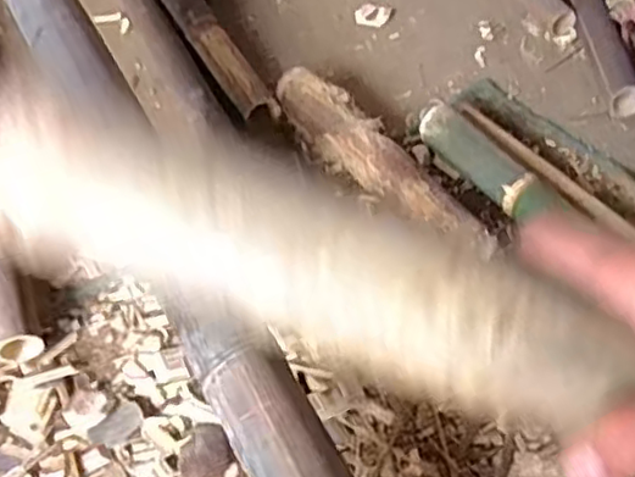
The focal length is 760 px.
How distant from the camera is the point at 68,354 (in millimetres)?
795

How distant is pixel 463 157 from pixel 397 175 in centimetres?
9.5

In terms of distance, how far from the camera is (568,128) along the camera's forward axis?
3.172 feet

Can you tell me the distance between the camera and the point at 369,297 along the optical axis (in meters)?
0.274

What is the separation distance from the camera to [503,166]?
866mm

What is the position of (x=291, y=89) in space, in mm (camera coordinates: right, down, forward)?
(-28, -180, 950)

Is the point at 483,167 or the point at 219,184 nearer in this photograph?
the point at 219,184

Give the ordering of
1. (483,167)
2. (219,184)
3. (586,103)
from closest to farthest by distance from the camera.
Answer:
(219,184), (483,167), (586,103)

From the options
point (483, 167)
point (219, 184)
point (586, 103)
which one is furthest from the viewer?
point (586, 103)

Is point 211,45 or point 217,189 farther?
point 211,45

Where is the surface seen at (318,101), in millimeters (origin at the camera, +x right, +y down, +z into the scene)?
(4, -162, 922)

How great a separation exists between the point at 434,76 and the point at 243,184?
2.702 ft

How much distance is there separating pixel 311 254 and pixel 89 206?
83 millimetres

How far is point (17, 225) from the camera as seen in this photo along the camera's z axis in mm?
305

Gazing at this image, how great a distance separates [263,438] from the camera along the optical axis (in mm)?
570

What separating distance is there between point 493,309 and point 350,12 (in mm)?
958

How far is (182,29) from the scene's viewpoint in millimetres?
1075

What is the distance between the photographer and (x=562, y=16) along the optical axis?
105.5 centimetres

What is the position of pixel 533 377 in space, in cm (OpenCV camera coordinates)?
(7.9, 5.1, 26.7)

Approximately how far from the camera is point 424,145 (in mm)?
944

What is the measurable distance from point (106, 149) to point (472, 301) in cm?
14.2

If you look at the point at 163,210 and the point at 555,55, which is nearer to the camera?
the point at 163,210

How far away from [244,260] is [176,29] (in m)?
0.869
